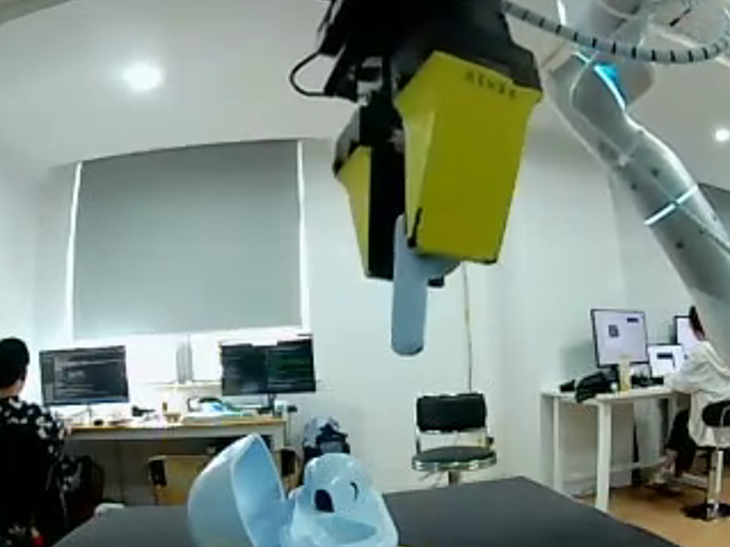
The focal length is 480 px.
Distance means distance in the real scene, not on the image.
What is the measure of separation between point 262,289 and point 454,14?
9.421ft

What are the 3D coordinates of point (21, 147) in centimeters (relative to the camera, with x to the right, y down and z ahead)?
(-212.2, -92.5, 243.7)

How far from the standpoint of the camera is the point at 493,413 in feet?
9.740

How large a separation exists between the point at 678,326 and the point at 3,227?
4.527 metres

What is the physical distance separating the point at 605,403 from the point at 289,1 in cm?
236.3

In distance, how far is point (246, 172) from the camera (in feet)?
10.008

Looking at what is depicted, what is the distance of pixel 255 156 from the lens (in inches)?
121.56

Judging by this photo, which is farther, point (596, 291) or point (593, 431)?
point (596, 291)

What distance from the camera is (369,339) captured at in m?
2.907

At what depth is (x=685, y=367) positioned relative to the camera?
2029 millimetres

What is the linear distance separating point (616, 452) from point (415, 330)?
11.130 feet

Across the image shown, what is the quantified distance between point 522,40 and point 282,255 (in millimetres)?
1866

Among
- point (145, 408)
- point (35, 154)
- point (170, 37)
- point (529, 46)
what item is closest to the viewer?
point (170, 37)

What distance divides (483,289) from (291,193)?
4.530 ft

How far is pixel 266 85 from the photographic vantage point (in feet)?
8.076

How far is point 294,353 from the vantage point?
8.604 feet

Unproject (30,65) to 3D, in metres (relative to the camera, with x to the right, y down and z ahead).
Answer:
(-1.531, -1.097, 1.749)

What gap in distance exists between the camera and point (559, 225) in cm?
303.3

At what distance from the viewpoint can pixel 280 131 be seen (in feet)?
9.844

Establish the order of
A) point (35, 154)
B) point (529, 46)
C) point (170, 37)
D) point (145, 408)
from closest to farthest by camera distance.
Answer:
point (170, 37) < point (529, 46) < point (145, 408) < point (35, 154)

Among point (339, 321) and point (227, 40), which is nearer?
point (227, 40)

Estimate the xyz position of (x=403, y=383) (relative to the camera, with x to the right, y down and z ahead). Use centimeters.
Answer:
(23.9, 66.2, 287.1)
